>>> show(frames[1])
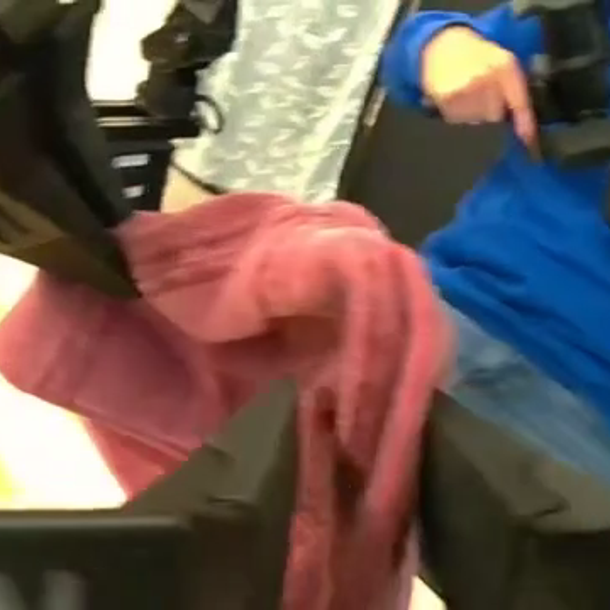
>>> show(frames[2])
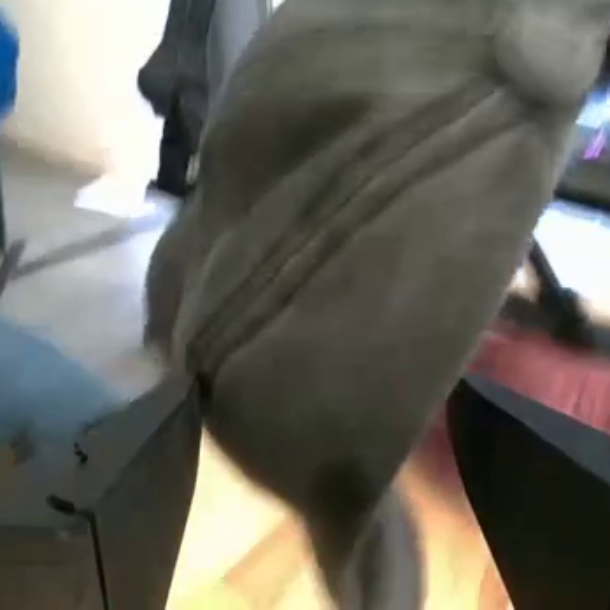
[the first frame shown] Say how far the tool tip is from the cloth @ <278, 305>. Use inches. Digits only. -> 1.0
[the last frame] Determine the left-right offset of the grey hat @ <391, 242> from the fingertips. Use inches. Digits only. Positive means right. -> 0.3
